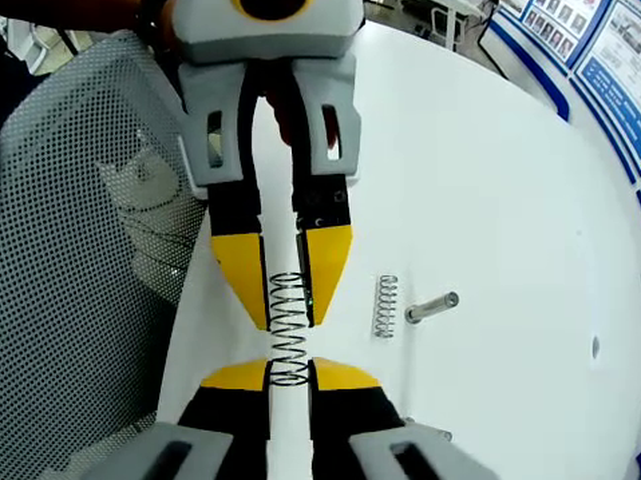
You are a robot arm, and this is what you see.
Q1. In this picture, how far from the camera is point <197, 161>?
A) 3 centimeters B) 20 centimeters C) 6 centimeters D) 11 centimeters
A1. D) 11 centimeters

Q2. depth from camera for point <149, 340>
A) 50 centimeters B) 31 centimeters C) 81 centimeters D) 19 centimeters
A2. D) 19 centimeters

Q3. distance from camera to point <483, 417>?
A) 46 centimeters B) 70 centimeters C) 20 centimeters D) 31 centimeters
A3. C) 20 centimeters

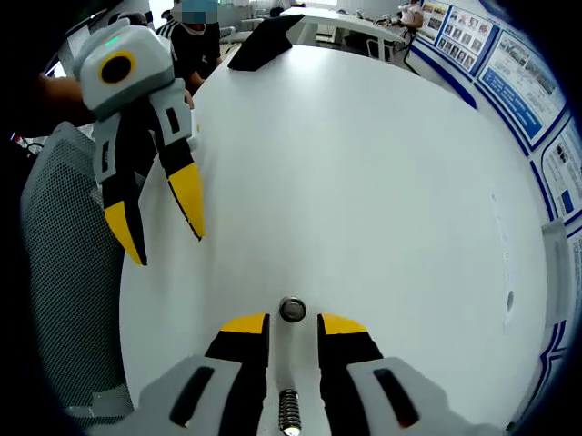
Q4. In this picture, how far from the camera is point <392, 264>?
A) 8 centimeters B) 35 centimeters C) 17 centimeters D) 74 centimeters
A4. C) 17 centimeters

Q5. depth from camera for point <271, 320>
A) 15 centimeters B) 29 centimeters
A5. A) 15 centimeters

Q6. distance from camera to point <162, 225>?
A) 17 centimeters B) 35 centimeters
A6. A) 17 centimeters

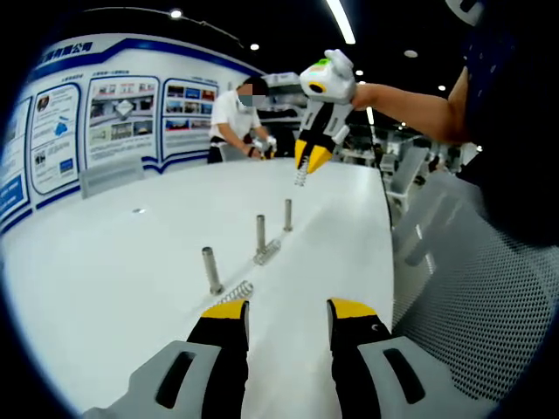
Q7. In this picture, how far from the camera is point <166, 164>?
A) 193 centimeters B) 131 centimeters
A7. A) 193 centimeters

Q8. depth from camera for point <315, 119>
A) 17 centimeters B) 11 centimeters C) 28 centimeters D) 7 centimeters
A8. C) 28 centimeters

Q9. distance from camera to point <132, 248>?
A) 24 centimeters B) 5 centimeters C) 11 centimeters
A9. A) 24 centimeters

